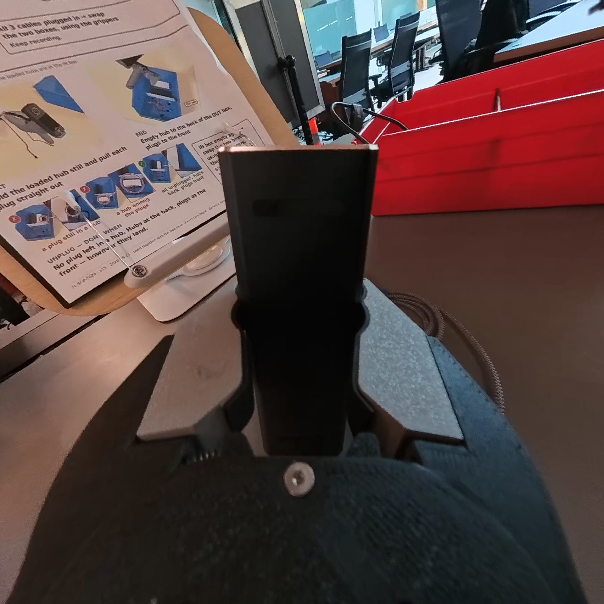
1. Measured from the camera, is the dark grey USB hub seen at (299,212) farther than the brown table seen at (490,294)? Reply YES or NO.
NO.
2. Measured from the camera, is the point at (313,484) farther than the point at (52,273)? Reply YES or NO.
NO.
3. Measured from the camera, is the point at (545,276) farther than the point at (260,179)? Reply YES or NO.
YES.
4. Camera distance of the red bin seen at (490,157)? A rough figure will do.
25 centimeters.
5. In terms of depth, which comes first from the camera: the point at (144,266) or the point at (159,25)?
The point at (144,266).
6. Could you estimate how far the instruction sheet seen at (98,147) is from the camera? A rough figure will do.
24 centimeters.
